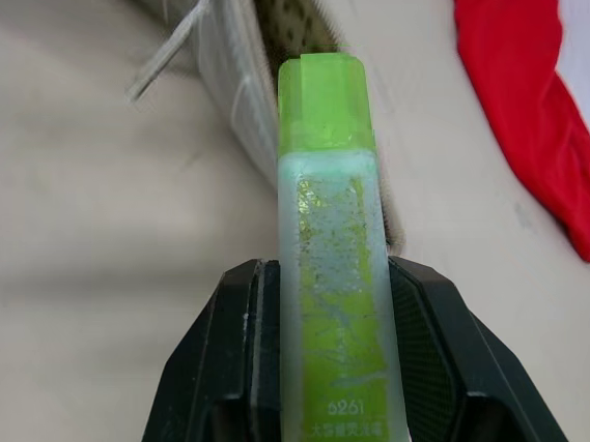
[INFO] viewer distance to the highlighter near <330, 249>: 87 millimeters
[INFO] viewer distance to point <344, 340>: 79 millimeters
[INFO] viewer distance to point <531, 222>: 431 millimeters
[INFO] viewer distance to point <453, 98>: 426 millimeters
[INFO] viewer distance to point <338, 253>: 87 millimeters
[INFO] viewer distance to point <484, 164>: 416 millimeters
